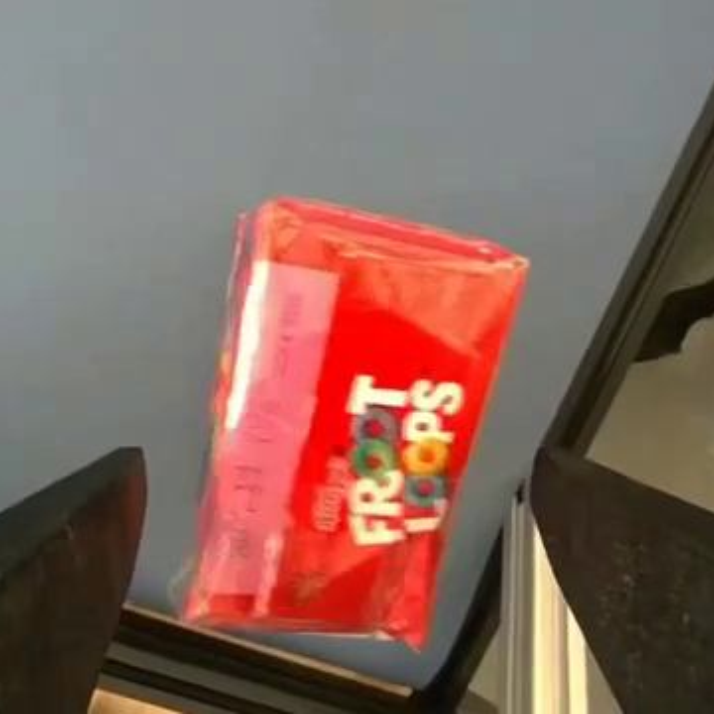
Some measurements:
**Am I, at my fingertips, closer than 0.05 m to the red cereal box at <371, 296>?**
yes

